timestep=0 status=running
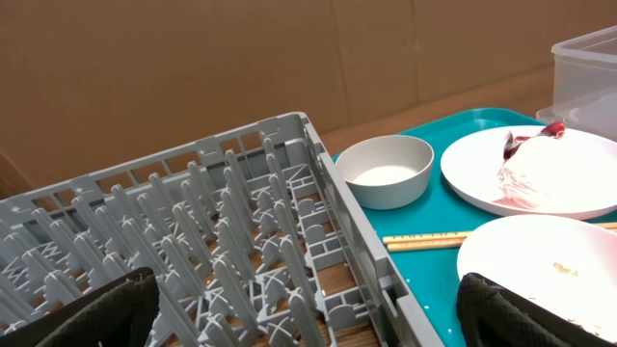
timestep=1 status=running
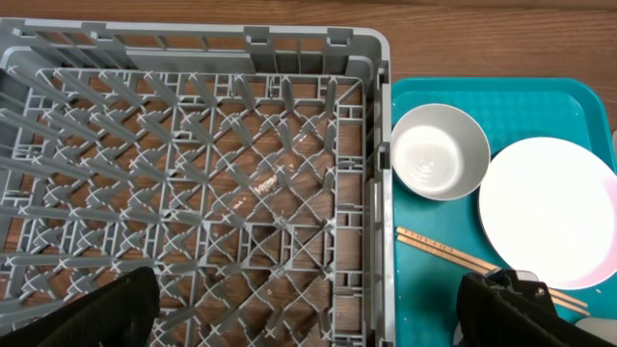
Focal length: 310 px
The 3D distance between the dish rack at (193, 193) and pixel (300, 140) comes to 6.0 inches.
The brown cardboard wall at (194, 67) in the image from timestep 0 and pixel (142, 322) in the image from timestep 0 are 20.5 inches apart.
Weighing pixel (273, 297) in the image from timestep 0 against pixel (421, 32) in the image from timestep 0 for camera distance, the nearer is pixel (273, 297) in the image from timestep 0.
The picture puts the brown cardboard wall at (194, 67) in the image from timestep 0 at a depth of 21.0 inches.
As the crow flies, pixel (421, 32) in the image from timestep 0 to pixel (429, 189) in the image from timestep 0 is 13.4 inches.
